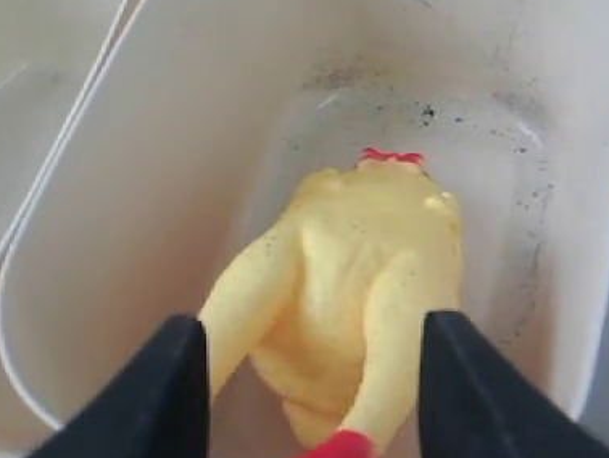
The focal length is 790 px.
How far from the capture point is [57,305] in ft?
0.873

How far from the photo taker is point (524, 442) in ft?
0.270

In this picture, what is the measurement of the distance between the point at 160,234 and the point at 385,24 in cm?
15.8

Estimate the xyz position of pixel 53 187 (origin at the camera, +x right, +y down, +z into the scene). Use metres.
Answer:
(-0.083, -0.014, 0.265)

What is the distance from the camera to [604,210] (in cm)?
23.1

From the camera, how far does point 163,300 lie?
33.9cm

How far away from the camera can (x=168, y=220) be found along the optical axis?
0.335 metres

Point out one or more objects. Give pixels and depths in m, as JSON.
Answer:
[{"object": "short rubber chicken", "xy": [358, 257], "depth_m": 0.286}]

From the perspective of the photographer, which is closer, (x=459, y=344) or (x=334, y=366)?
(x=459, y=344)

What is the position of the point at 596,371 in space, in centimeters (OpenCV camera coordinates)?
(12.7, 6.1, 35.1)

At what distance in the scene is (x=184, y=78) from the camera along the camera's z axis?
1.071 ft

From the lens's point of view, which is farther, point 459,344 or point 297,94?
point 297,94

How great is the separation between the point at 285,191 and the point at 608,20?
18.2 cm

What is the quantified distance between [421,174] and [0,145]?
0.818ft

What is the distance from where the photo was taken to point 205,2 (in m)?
0.327

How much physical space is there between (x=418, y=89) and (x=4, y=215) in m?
0.233

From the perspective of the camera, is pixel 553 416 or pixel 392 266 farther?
pixel 392 266

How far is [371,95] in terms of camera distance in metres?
0.432
